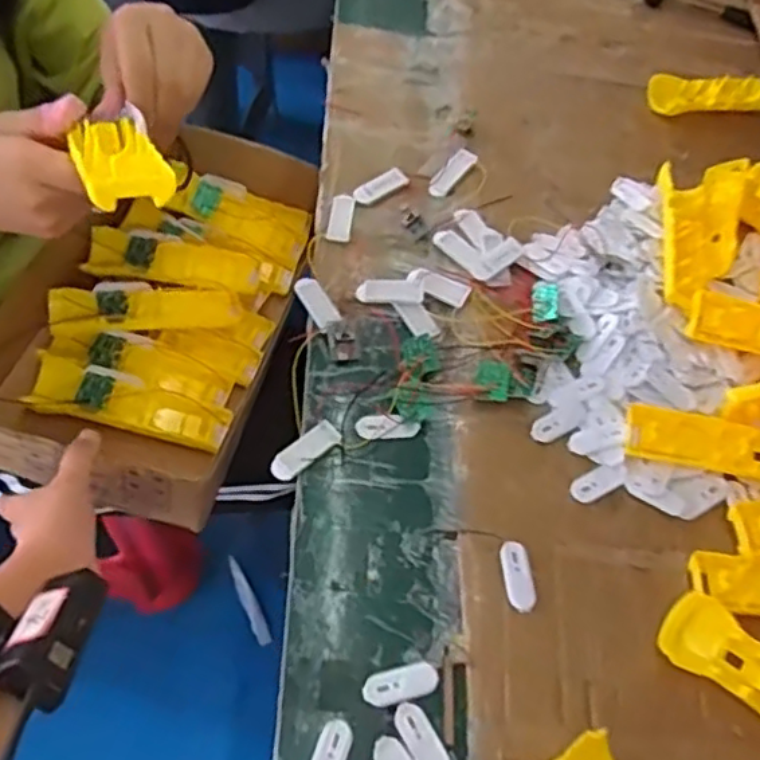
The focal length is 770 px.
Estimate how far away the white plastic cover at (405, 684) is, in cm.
51.3
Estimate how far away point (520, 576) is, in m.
0.56
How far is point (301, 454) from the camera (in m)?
0.59
